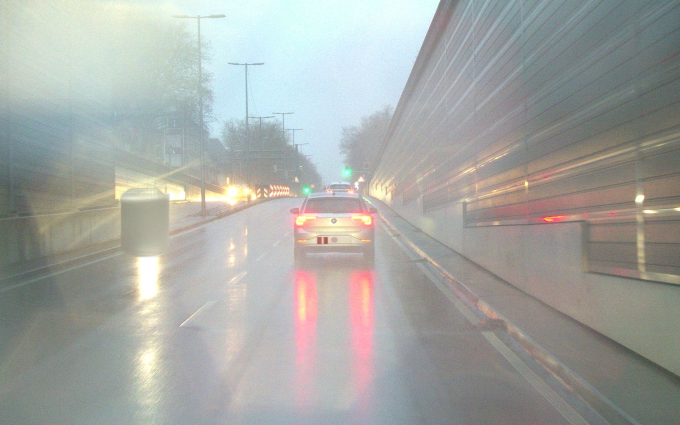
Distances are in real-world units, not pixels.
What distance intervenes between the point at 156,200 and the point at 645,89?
42235mm

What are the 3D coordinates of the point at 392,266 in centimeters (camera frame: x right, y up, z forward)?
(104, -107, 2444)

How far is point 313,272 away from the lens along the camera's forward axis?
2469 cm

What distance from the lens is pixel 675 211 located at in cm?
909

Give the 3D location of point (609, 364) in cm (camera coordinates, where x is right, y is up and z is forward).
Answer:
(244, -136, 1109)

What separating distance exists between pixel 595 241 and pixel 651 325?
2.44 metres

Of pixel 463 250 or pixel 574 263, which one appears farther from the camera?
pixel 463 250

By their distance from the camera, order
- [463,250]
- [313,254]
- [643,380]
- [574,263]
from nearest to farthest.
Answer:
1. [643,380]
2. [574,263]
3. [313,254]
4. [463,250]

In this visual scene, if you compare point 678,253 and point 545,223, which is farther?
point 545,223

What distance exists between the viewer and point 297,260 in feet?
81.0

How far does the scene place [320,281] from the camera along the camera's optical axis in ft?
81.3

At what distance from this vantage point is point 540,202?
1560 centimetres

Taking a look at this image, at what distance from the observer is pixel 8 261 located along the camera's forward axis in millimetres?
20413

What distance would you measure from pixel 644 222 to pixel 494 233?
1037cm

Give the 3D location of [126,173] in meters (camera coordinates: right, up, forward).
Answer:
(-5.60, 1.01, 32.06)

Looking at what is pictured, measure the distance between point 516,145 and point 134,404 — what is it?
983 centimetres

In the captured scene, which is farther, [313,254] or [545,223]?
[313,254]

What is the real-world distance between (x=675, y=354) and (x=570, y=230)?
14.3 ft

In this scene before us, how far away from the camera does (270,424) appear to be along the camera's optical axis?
8177 mm

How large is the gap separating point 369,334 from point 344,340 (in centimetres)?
51

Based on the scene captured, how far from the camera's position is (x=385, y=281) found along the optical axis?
80.7ft

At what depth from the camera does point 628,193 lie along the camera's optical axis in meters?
10.8

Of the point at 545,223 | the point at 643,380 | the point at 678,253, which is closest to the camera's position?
the point at 678,253
